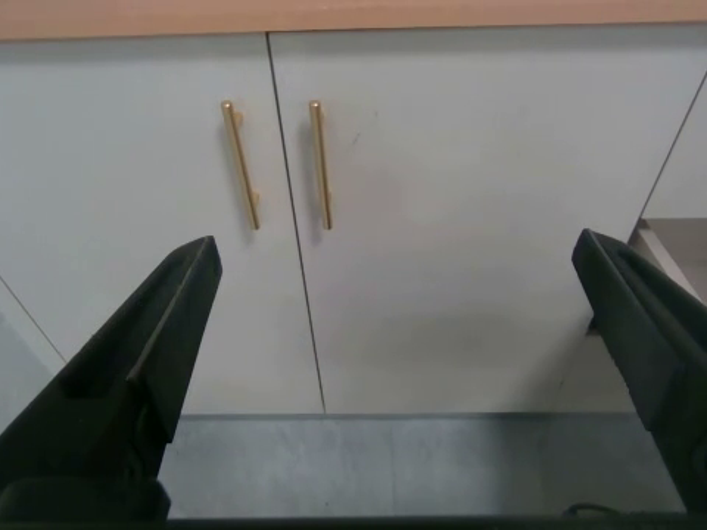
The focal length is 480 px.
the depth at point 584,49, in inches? about 15.6 in
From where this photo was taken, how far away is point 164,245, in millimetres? about 554 mm
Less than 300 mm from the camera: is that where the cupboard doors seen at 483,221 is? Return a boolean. false
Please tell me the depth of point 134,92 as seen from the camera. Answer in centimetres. about 42.5 cm
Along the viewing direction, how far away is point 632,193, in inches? about 19.8 in
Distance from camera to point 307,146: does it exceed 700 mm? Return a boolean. false
